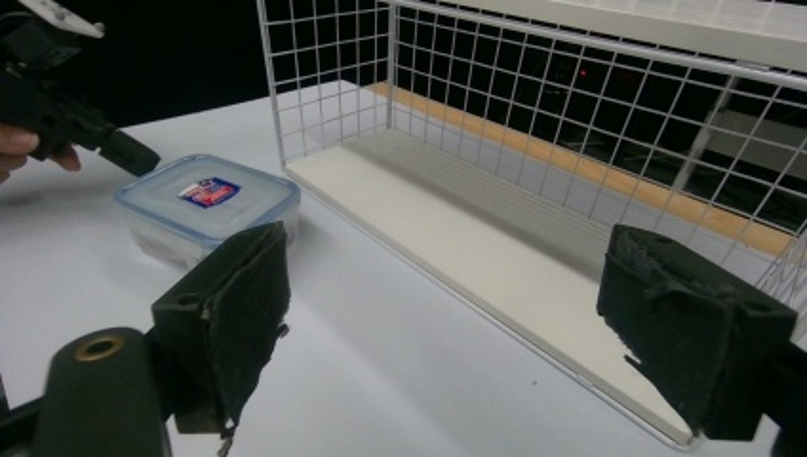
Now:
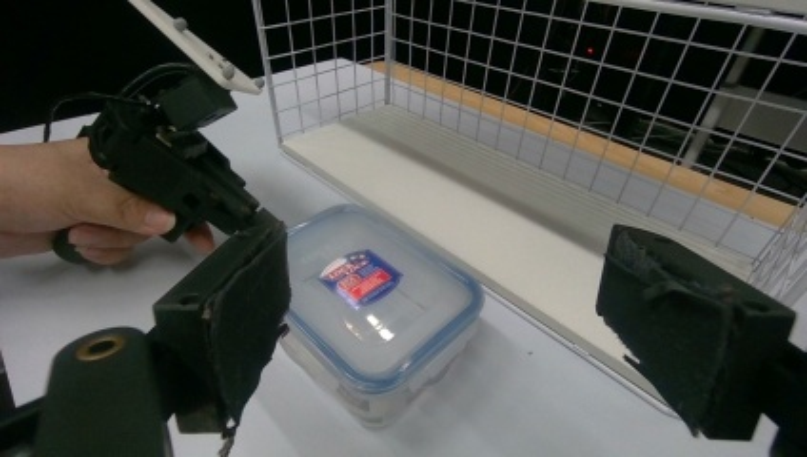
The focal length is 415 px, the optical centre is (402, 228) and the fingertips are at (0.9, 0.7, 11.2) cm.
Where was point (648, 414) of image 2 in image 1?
[655, 447]
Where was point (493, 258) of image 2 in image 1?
[497, 286]
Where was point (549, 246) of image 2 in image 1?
[551, 274]
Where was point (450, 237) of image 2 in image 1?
[452, 263]
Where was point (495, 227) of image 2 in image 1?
[498, 254]
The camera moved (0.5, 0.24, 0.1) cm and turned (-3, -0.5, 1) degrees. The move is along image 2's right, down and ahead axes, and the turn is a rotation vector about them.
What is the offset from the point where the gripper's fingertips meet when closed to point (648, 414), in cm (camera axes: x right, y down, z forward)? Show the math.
Match in image 1: (655, 447)
Lens distortion: small
Without the rotation = (655, 447) rotated by (3, 0.5, -1) degrees = (657, 417)
Shift in x = 657 - 648 = 9 px, too small to triangulate
Depth ≈ 22.4 cm
Right of the camera ≈ 13.4 cm
Down from the camera ≈ 10.2 cm
From the fingertips = (right, down, depth) - fingertips = (13.4, 10.2, 22.4) - (0.9, 0.7, 11.2) = (12.5, 9.5, 11.2) cm
Between the fingers? no
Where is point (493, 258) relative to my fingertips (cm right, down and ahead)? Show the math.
Match in image 1: (497, 286)
Lens distortion: small
Without the rotation = (497, 286) rotated by (3, 0.5, -1) degrees = (501, 262)
Shift in x = 501 - 493 = 8 px, too small to triangulate
Depth ≈ 29.9 cm
Right of the camera = (x - centre x) · depth / focal length = (493 - 402) · 29.9 / 415 = 6.6 cm
Down from the camera = (y - centre y) · depth / focal length = (258 - 228) · 29.9 / 415 = 2.2 cm
From the fingertips = (right, down, depth) - fingertips = (6.6, 2.2, 29.9) - (0.9, 0.7, 11.2) = (5.7, 1.5, 18.7) cm
Between the fingers? no
